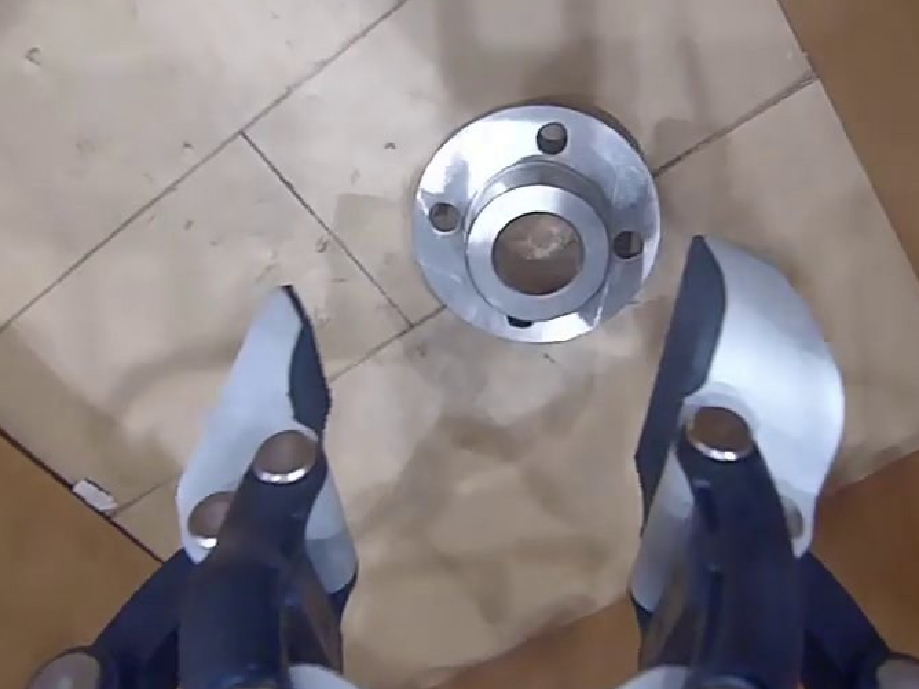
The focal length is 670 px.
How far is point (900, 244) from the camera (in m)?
0.162
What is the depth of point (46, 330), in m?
0.164
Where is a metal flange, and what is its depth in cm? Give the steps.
Location: (534, 244)
Endpoints: (414, 224), (659, 224)
Size in the image = 659 - 414 = 245 px
Physical size ≈ 5.5 cm
Distance = focal length × physical size / size in the image = 670 × 5.5 / 245 = 15.0 cm
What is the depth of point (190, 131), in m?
0.145
